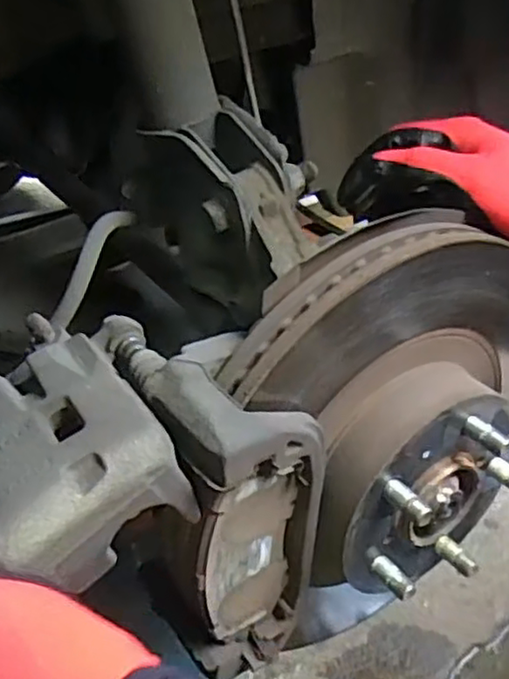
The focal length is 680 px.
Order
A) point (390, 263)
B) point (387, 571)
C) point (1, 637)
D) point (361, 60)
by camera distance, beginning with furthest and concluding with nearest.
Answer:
point (361, 60)
point (387, 571)
point (390, 263)
point (1, 637)

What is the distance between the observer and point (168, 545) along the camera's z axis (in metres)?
0.388

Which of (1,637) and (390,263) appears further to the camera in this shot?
(390,263)

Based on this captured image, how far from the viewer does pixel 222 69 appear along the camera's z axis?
570 millimetres

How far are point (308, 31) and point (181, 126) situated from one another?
270 mm

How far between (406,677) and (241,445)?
48.1 centimetres

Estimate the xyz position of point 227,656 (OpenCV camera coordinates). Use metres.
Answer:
(-0.015, 0.174, 0.376)

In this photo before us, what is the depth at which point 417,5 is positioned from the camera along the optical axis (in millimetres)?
613

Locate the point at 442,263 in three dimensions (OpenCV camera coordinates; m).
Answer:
(0.095, -0.039, 0.348)

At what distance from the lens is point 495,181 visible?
38.4cm

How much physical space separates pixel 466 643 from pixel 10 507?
563mm

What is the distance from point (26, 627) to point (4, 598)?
1.3 cm

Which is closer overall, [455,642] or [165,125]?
[165,125]

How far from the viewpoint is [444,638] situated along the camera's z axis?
2.261 feet

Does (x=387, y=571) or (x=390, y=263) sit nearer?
(x=390, y=263)

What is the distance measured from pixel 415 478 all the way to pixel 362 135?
0.464 m

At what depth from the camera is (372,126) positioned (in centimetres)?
72.5

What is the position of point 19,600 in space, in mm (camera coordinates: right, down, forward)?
(-87, 96, 249)

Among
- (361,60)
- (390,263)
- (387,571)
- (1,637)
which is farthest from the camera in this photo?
(361,60)

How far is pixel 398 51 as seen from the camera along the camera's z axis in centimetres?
66.8

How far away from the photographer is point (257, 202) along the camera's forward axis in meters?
0.384

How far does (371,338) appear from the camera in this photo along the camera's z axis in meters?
0.347

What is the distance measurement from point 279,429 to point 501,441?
0.430 ft
